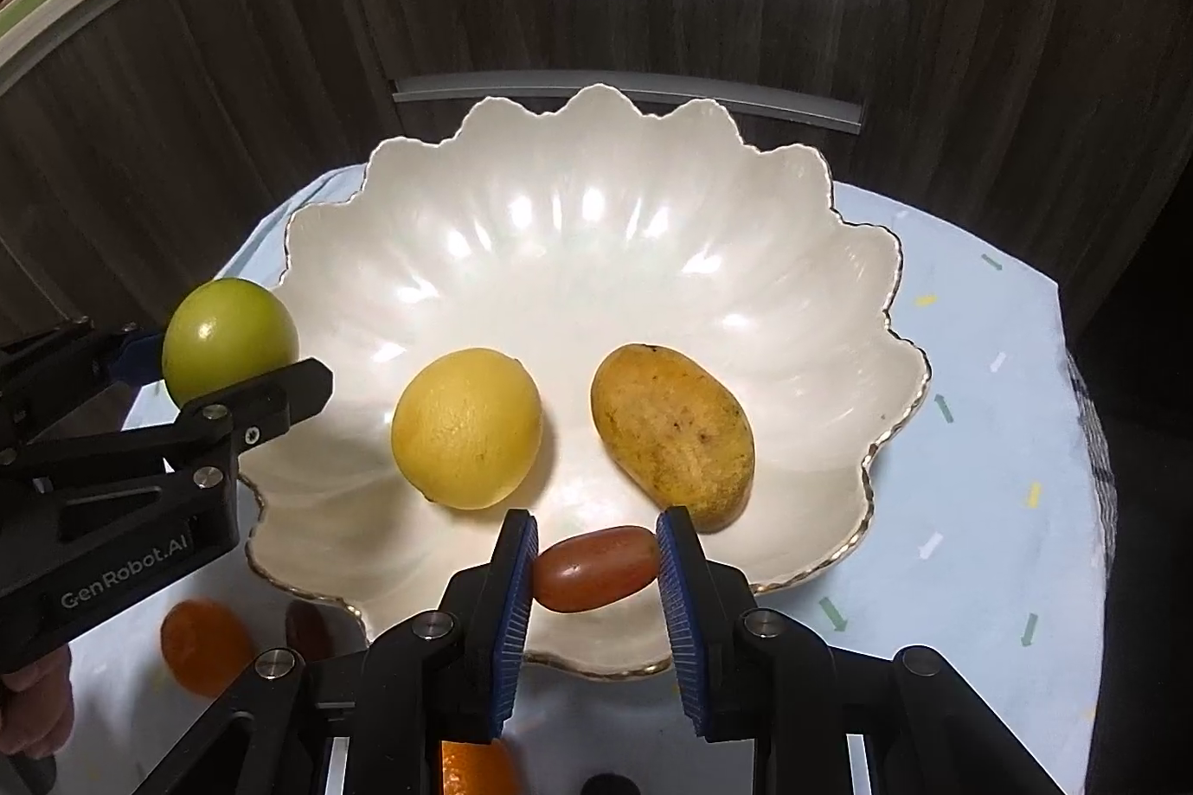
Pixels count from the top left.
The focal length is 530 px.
> So the gripper opens to 3.8 in. Is the round yellow fruit @ [469, 418] too wide for it? Return JSON.
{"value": false}
> Using the wrist camera's axes, express the position of the round yellow fruit @ [469, 418] relative to the brown oval fruit @ [589, 571] as left/right, up/down and forward/back distances. Give it in inches. Positive means right and up and forward. Return JSON.
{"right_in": -1.6, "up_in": 1.1, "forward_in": 2.6}
